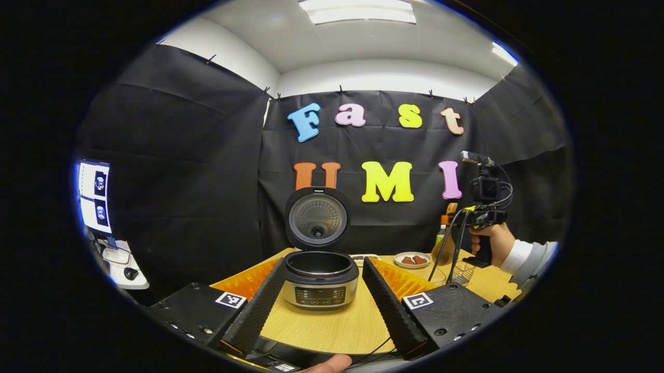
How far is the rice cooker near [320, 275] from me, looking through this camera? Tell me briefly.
345 millimeters from the camera.
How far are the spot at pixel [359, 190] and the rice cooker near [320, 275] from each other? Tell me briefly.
Best guess: 788 millimeters.
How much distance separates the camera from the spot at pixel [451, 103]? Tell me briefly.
988 millimeters.
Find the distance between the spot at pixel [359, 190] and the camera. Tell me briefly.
Maybe 1072 millimeters.
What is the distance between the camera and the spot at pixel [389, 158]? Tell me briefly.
That's 1079 millimeters.
